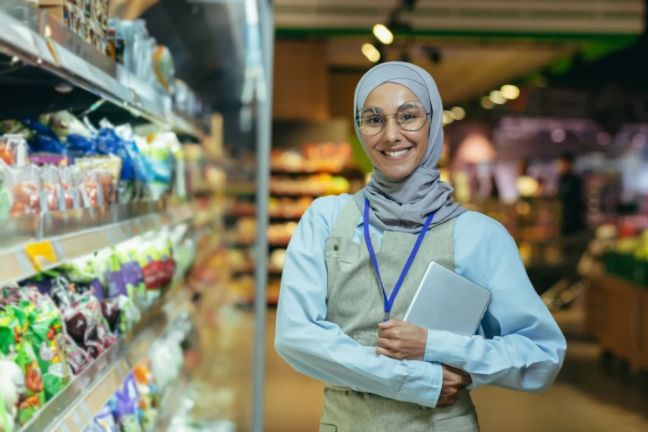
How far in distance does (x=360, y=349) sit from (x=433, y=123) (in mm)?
521

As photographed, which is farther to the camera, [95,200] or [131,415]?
[131,415]

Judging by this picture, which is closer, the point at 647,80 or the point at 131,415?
the point at 131,415

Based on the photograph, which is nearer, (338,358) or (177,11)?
(338,358)

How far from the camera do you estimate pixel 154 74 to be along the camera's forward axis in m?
2.26

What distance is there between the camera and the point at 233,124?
5578mm

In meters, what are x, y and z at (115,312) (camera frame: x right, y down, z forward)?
(-0.59, 0.28, 1.95)

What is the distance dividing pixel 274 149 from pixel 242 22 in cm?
592

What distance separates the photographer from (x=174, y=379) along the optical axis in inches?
113

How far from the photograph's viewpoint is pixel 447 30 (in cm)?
864

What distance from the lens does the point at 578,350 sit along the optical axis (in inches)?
283

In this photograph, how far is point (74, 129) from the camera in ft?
6.05

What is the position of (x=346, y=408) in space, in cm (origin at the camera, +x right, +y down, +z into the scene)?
(5, 42, 147)

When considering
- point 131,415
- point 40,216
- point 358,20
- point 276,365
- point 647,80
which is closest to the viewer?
point 40,216

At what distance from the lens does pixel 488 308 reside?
1.49m

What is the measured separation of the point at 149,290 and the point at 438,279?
4.35ft

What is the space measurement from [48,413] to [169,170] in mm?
1367

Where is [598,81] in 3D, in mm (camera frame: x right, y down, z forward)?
(5035, -2468, 12539)

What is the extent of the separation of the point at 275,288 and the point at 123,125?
24.1ft

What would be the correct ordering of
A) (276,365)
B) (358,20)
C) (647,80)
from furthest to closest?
1. (647,80)
2. (358,20)
3. (276,365)

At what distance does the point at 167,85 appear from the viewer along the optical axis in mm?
2494

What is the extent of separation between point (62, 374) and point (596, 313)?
659 cm

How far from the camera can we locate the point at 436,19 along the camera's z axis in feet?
27.9
